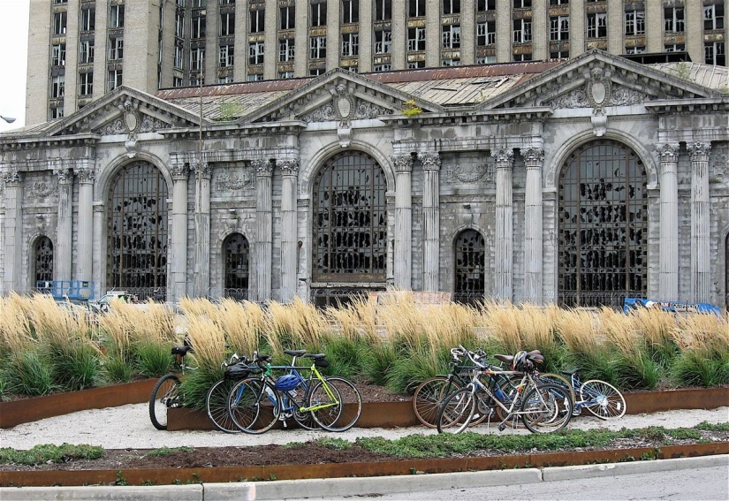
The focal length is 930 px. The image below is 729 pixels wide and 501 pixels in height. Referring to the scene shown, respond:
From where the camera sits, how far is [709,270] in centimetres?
4069

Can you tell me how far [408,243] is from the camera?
4491cm

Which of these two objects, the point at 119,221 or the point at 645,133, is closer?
the point at 645,133

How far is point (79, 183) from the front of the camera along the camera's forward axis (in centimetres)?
5162

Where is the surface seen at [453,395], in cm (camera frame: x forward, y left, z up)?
(1538, -147, -239)

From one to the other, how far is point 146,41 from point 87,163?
94.6 ft

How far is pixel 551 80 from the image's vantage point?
42719mm

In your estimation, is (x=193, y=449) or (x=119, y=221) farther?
(x=119, y=221)

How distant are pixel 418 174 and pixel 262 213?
8.22 metres

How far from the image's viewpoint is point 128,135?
5062 cm

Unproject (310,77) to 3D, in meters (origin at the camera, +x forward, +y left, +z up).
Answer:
(58.88, 3.40, 10.91)

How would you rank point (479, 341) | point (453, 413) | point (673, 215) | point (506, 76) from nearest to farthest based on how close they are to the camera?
1. point (453, 413)
2. point (479, 341)
3. point (673, 215)
4. point (506, 76)

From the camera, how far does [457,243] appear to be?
4538 centimetres

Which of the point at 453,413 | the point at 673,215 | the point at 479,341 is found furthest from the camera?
the point at 673,215

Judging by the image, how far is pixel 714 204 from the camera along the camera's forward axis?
41281 mm

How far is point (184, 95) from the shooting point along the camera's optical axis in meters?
59.4

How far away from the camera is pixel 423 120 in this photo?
4447cm

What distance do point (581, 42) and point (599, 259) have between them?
3200 cm

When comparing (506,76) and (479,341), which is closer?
(479,341)

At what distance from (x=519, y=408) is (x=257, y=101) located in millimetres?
39946

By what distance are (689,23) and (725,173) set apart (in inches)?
1259

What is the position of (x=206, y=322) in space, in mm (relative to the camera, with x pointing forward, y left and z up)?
(17219, 2914, -1319)

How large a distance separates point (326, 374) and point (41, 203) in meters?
39.2
